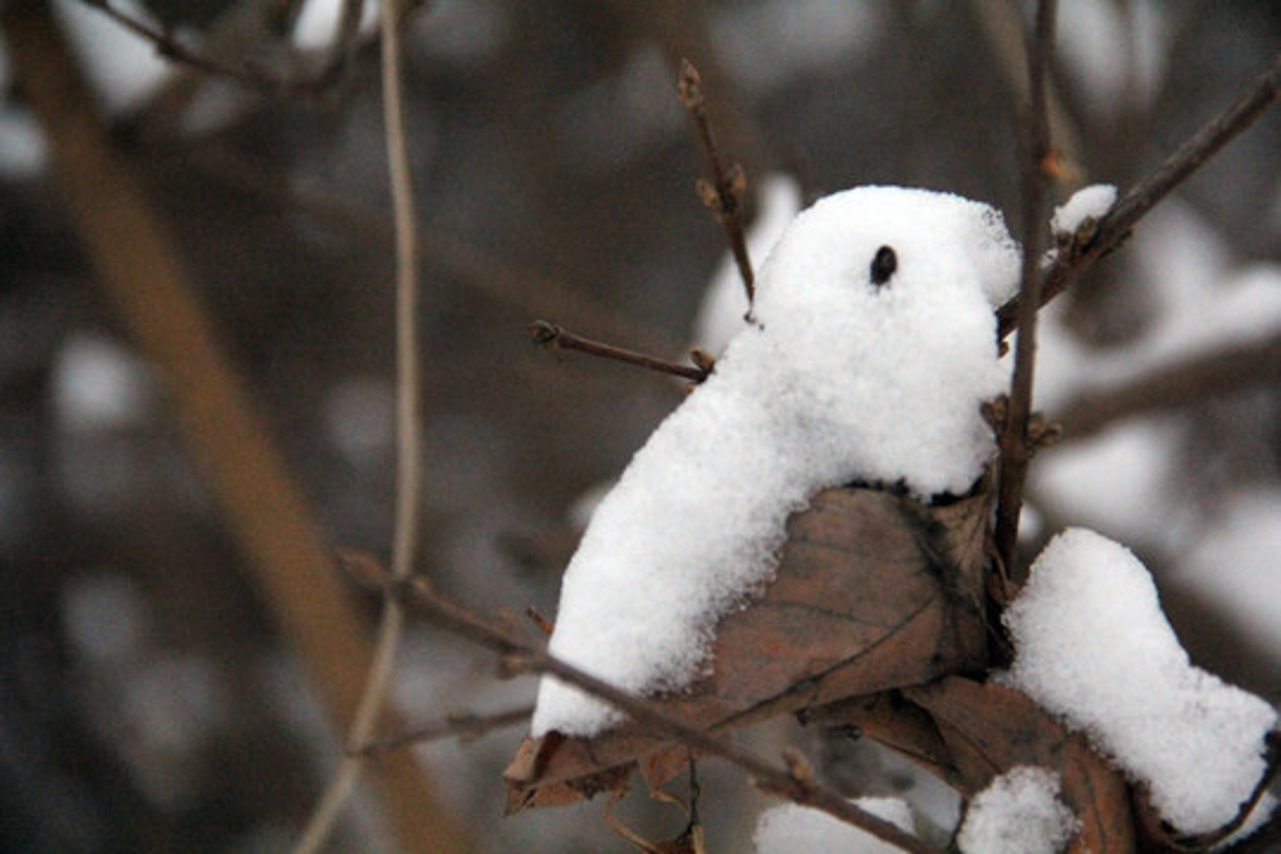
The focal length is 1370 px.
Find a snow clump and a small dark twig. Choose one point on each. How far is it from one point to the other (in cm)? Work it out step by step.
Snow clump: at (788, 430), depth: about 17.7 cm
Small dark twig: at (722, 176), depth: about 18.5 cm
Difference across the image: about 3.5 cm
Depth difference = 18.5 - 17.7 = 0.8 cm
Total distance = sqrt(difference across the image^2 + depth difference^2) = sqrt(3.5^2 + 0.8^2) = 3.6 cm
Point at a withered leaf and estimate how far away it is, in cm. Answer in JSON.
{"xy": [821, 627], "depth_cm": 17.0}
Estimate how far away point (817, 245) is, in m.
0.182
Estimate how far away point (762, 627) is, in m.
0.170
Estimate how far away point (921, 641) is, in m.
0.171
